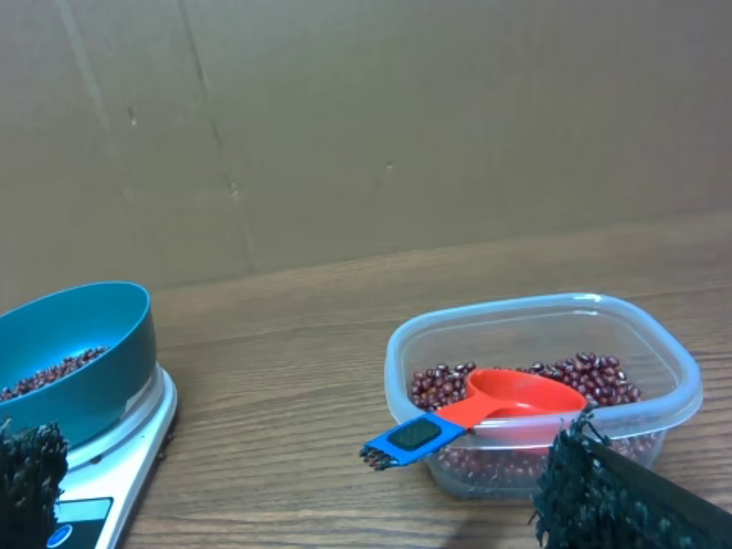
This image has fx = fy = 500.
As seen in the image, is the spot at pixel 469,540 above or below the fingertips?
In the image, the spot at pixel 469,540 is below the fingertips.
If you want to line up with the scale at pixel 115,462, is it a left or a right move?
Left, no doubt.
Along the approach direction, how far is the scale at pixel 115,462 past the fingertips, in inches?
Roughly 7.4 in.
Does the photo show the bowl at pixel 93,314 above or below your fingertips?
The bowl at pixel 93,314 appears above the fingertips in the photo.
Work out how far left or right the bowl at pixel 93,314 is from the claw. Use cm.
It comes to 19.6 cm left.
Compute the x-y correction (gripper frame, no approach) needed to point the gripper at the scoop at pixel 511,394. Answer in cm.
It's 11.5 cm right and 10.9 cm down.
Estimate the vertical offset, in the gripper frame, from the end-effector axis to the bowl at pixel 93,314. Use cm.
You'd move 14.8 cm down.
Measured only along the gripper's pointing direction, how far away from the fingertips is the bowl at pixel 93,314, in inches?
About 12.4 in.
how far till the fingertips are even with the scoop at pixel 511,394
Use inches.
6.2 in ahead.
